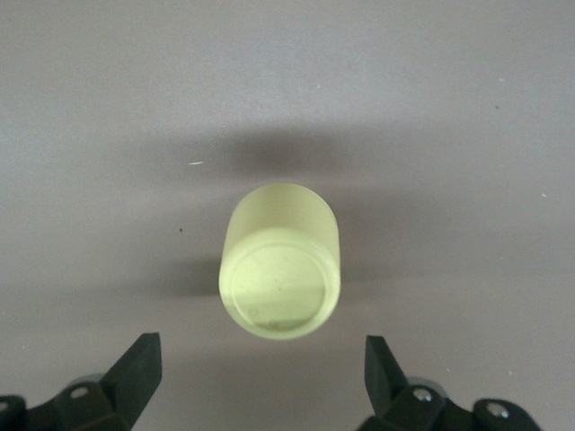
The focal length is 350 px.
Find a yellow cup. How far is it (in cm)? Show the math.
Location: (280, 282)
Opposite edges: (222, 261), (339, 261)
Apparent size = 339 - 222 = 117 px
Real size ≈ 5.3 cm
Distance from the camera = focal length · real size / apparent size = 350 · 5.3 / 117 = 15.9 cm
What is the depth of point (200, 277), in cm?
24.6
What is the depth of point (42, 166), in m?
0.23
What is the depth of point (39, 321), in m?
0.25
